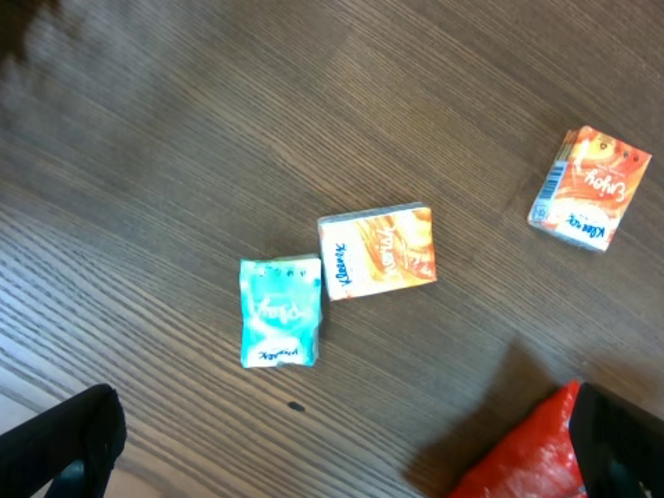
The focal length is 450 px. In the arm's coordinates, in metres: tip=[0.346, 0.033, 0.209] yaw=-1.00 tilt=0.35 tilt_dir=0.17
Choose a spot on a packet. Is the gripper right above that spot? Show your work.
Packet: at (281, 285)
Where the gripper would land: (304, 263)
Offset right in the image ≈ -0.014 m
Offset up in the image ≈ -0.014 m
Image right, in the arm's axes = (cos(yaw), sin(yaw)) = (cos(-1.00), sin(-1.00)) = (0.540, -0.841)
Image up, in the arm's axes = (-sin(yaw), cos(yaw)) = (0.841, 0.540)
Move = offset right × image right + offset up × image up = -0.014 × (0.540, -0.841) + (-0.014) × (0.841, 0.540) = (-0.019, 0.004) m
Goal = tip + move = (0.346, 0.033) + (-0.019, 0.004) = (0.327, 0.037) m
Distance to move = √((-0.019)² + 0.004²) = 0.019 m
Lined up (within 0.02 m)? 0.019 < 0.02, so yes
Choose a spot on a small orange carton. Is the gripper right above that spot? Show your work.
Small orange carton: at (598, 170)
Where the gripper would land: (304, 263)
Offset right in the image ≈ 0.195 m
Offset up in the image ≈ 0.060 m
Image right, in the arm's axes = (cos(yaw), sin(yaw)) = (cos(-1.00), sin(-1.00)) = (0.540, -0.841)
Image up, in the arm's axes = (-sin(yaw), cos(yaw)) = (0.841, 0.540)
Move = offset right × image right + offset up × image up = 0.195 × (0.540, -0.841) + 0.060 × (0.841, 0.540) = (0.156, -0.132) m
Goal = tip + move = (0.346, 0.033) + (0.156, -0.132) = (0.502, -0.099) m
Distance to move = √(0.156² + (-0.132)²) = 0.204 m
Lined up (within 0.02 m)? 0.204 ≥ 0.02, so no
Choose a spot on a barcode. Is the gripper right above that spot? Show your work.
Barcode: at (555, 177)
Where the gripper would land: (304, 263)
Offset right in the image ≈ 0.175 m
Offset up in the image ≈ 0.055 m
Image right, in the arm's axes = (cos(yaw), sin(yaw)) = (cos(-1.00), sin(-1.00)) = (0.540, -0.841)
Image up, in the arm's axes = (-sin(yaw), cos(yaw)) = (0.841, 0.540)
Move = offset right × image right + offset up × image up = 0.175 × (0.540, -0.841) + 0.055 × (0.841, 0.540) = (0.141, -0.117) m
Goal = tip + move = (0.346, 0.033) + (0.141, -0.117) = (0.487, -0.084) m
Distance to move = √(0.141² + (-0.117)²) = 0.183 m
Lined up (within 0.02 m)? 0.183 ≥ 0.02, so no
